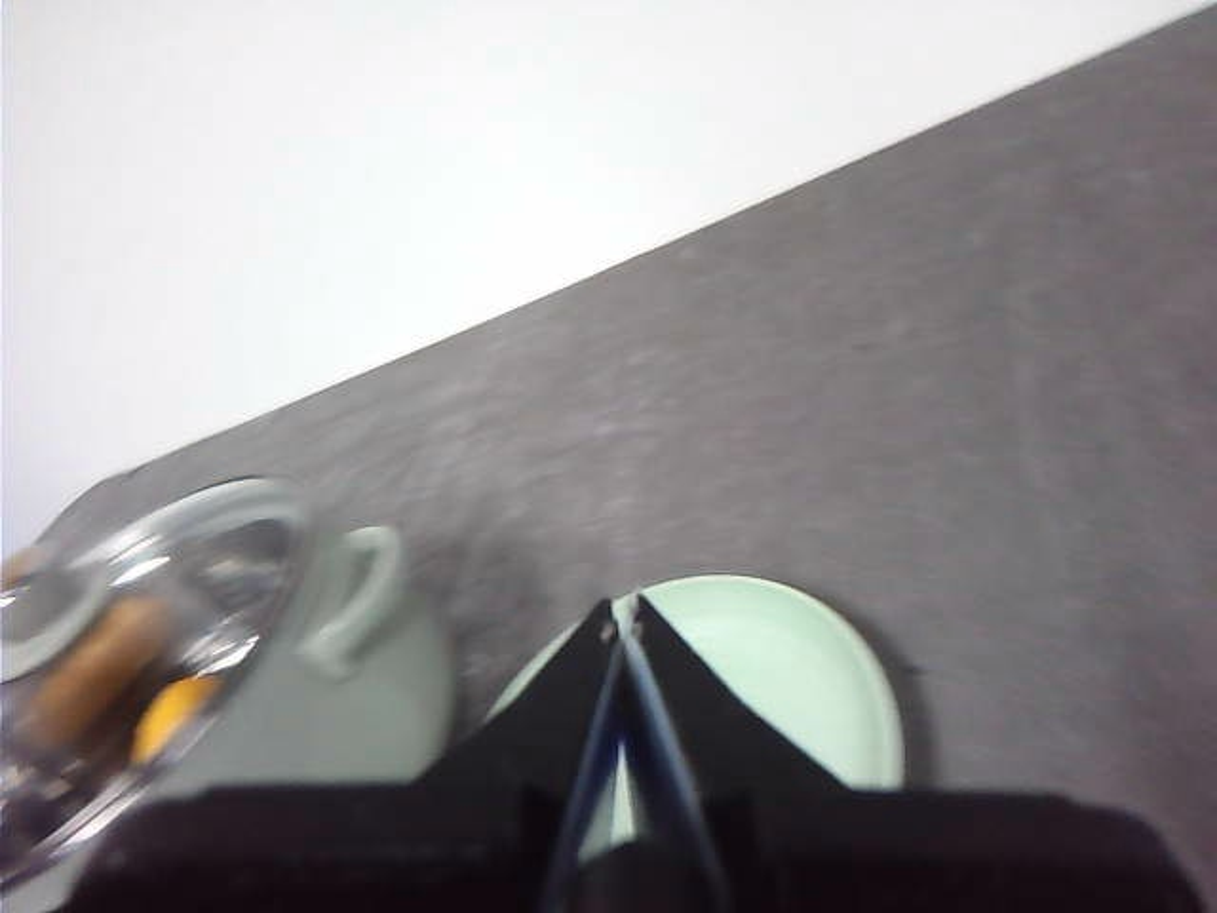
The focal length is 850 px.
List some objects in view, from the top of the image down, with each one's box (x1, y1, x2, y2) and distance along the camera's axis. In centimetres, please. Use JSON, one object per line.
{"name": "gray cooking pot", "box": [0, 479, 454, 913], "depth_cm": 36.0}
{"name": "glass pot lid", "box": [0, 479, 312, 883], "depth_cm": 47.6}
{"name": "light green plate", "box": [491, 574, 903, 789], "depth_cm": 37.6}
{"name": "brown sausage", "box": [23, 595, 169, 749], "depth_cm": 48.2}
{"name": "orange food item", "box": [131, 675, 221, 763], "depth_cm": 44.4}

